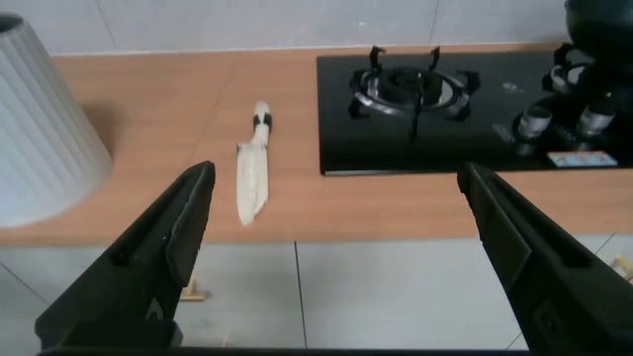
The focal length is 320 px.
How far back from the lens is pixel [483, 15]? Report lengths in centimeters.
80.7 centimeters
How far into the scene is pixel [304, 260], counting from the camera? Report lengths in centimeters.
45.3 centimeters
Farther one, pixel [385, 293] or pixel [463, 241]?
Pixel [385, 293]
What's the depth of pixel [179, 116] in this frame? Report lengths in centimeters.
57.6 centimeters
closer to camera: pixel [148, 45] or pixel [229, 183]?
Pixel [229, 183]
